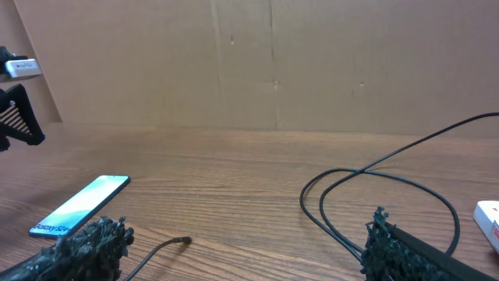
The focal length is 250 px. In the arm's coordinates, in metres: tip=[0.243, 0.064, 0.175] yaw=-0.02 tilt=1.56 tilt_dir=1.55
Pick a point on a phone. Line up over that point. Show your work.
Phone: at (72, 215)
Going straight down, the gripper lands: below the picture
Gap right in the picture ≈ -0.307 m
Gap up in the picture ≈ 0.246 m
Picture right, in the arm's axes = (cos(yaw), sin(yaw)) = (cos(-0.02), sin(-0.02)) = (1.000, -0.020)
Picture up, in the arm's axes = (-sin(yaw), cos(yaw)) = (0.020, 1.000)
Move = gap right * picture right + gap up * picture up = -0.307 * (1.000, -0.020) + 0.246 * (0.020, 1.000) = (-0.302, 0.252) m
Goal = tip + move = (0.243, 0.064) + (-0.302, 0.252) = (-0.059, 0.316) m
Length of the move = sqrt((-0.302)^2 + 0.252^2) = 0.393 m
Lined up before the move (within 0.02 m)? 0.393 >= 0.02, so no
